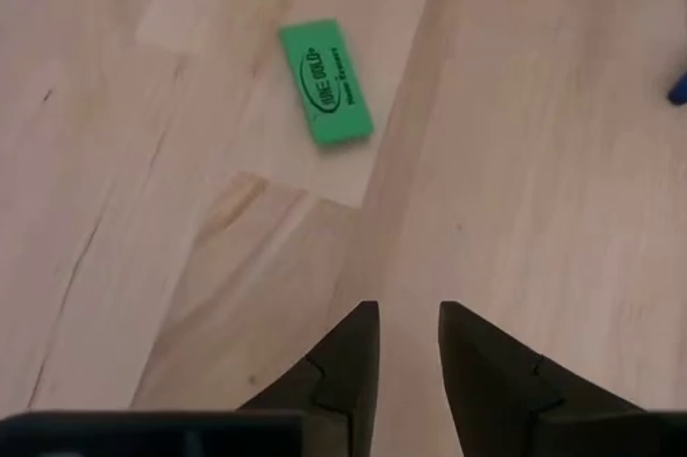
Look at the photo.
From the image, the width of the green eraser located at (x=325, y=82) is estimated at 2.0 cm.
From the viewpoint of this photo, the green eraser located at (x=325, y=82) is 15.1 cm away.
